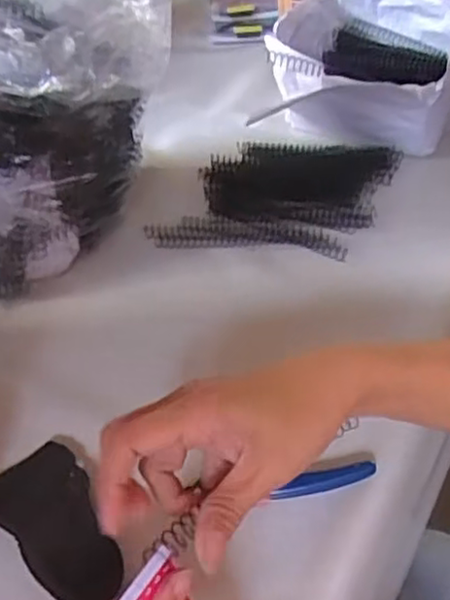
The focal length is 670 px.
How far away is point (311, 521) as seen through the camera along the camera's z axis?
0.378 metres

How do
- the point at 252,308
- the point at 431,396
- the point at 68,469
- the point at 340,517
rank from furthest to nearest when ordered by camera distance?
the point at 252,308, the point at 68,469, the point at 340,517, the point at 431,396

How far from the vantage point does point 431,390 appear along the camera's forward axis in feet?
1.118

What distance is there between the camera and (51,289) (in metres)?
0.587

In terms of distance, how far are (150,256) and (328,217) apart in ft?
0.536

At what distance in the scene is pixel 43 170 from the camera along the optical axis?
21.34 inches

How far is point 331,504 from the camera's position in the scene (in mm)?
386

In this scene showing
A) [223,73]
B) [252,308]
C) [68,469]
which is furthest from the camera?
[223,73]

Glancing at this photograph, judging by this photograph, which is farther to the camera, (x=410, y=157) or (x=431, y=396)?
(x=410, y=157)

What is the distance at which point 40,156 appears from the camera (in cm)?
53.2

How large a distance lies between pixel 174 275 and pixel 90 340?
0.308 feet

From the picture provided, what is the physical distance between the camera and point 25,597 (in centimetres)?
37.1

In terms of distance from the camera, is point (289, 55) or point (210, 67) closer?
point (289, 55)

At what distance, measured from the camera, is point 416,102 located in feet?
1.996

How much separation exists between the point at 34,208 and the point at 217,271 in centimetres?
15.3

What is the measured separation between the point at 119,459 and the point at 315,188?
1.387 feet

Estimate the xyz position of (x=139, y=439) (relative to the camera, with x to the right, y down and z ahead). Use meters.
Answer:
(-0.037, 0.062, 0.296)

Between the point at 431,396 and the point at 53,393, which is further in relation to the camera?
the point at 53,393

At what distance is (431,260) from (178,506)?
0.333 m

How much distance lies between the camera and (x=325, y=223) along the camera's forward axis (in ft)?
1.969

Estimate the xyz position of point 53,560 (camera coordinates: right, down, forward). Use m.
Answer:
(-0.095, 0.146, 0.374)

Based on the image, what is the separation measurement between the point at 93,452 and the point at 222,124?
446mm

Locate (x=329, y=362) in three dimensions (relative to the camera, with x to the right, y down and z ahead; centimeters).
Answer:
(5.3, 3.1, 32.9)
